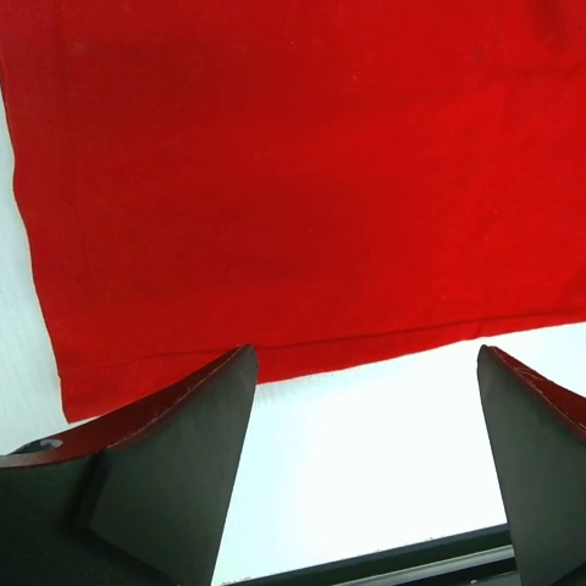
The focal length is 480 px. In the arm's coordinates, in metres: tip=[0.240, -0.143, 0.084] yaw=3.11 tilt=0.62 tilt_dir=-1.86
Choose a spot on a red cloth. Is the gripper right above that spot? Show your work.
Red cloth: at (327, 183)
Where the gripper would land: (333, 293)
Error right in the image: about -0.002 m
Error up in the image: about 0.049 m
Image right, in the arm's axes = (cos(yaw), sin(yaw)) = (cos(3.11), sin(3.11)) = (-1.000, 0.032)
Image up, in the arm's axes = (-sin(yaw), cos(yaw)) = (-0.032, -1.000)
Move = error right * image right + error up * image up = -0.002 * (-1.000, 0.032) + 0.049 * (-0.032, -1.000) = (0.000, -0.049) m
New position = tip + move = (0.240, -0.143) + (0.000, -0.049) = (0.240, -0.192) m
Distance to move = sqrt(0.000^2 + (-0.049)^2) = 0.049 m
Lined up (within 0.02 m)? 0.049 >= 0.02, so no
